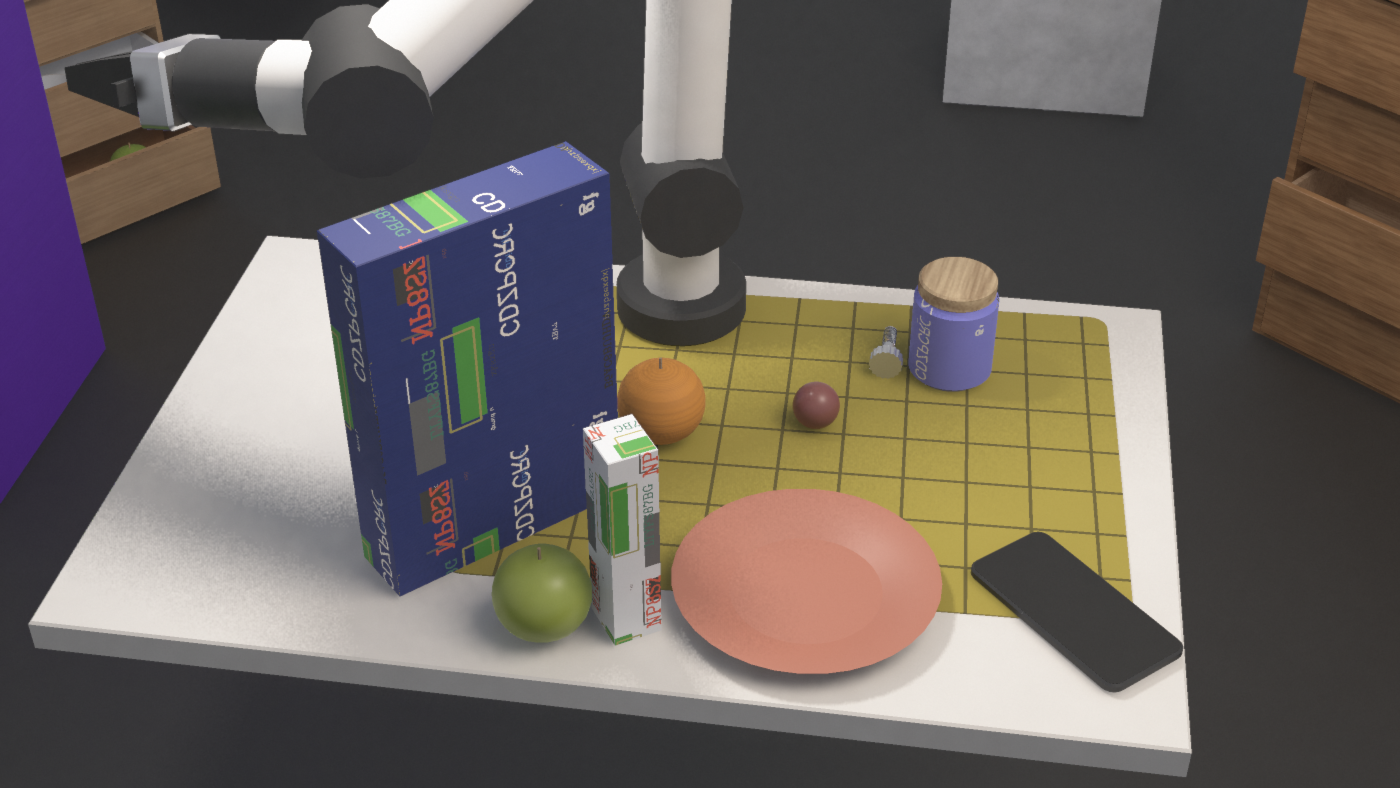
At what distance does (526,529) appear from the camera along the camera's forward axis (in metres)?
1.489

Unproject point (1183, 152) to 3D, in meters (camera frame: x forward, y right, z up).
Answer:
(3.354, 0.852, 0.426)

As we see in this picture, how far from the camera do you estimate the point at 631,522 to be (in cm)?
133.6

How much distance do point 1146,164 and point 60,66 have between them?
185.8 cm

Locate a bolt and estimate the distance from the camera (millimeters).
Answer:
[886,356], 1644 millimeters

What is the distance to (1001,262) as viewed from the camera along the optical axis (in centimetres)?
307.6

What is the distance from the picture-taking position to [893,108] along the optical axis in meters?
3.481

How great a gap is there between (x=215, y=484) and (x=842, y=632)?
53.0 centimetres

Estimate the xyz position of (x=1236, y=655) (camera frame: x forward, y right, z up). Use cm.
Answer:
(237.2, 66.9, -32.6)

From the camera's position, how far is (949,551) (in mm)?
1481

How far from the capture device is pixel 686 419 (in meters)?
1.552

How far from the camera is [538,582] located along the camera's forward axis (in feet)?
4.473

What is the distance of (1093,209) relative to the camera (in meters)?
3.204

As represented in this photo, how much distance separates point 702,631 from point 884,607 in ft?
0.465

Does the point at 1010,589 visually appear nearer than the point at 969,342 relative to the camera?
Yes

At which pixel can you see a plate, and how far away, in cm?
(806, 581), 144.8 cm

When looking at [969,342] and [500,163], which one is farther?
[500,163]

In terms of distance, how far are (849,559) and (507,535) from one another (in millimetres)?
266

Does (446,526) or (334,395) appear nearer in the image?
(446,526)
